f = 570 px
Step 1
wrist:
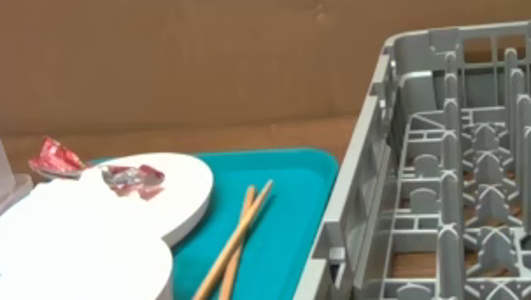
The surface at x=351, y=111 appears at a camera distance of 64.1 centimeters.
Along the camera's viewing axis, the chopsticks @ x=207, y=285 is 40.6 centimeters out.
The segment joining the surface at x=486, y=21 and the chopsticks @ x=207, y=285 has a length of 37.0 centimeters.
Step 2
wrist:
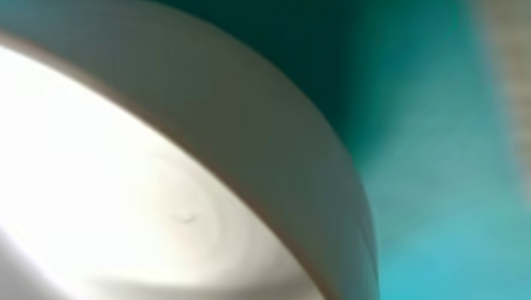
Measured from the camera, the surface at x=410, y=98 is 13.3 centimeters away.
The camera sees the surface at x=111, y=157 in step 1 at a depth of 68.9 centimeters.
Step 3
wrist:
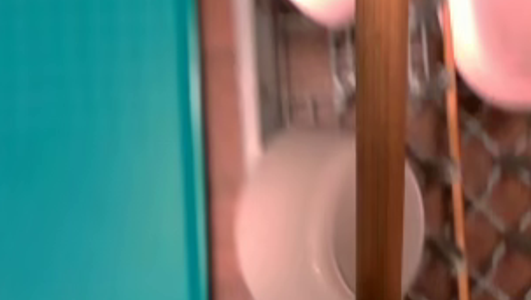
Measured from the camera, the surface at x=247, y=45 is 31.0 centimeters away.
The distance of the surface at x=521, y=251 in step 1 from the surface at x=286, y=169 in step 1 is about 25.5 centimeters.
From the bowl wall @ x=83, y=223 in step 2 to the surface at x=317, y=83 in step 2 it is 6.3 centimeters.
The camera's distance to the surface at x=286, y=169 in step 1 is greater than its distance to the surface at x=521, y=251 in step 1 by 20.6 centimeters.
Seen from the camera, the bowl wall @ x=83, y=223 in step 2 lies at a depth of 14.0 centimeters.
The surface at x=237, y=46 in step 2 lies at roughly 13.1 centimeters from the camera.
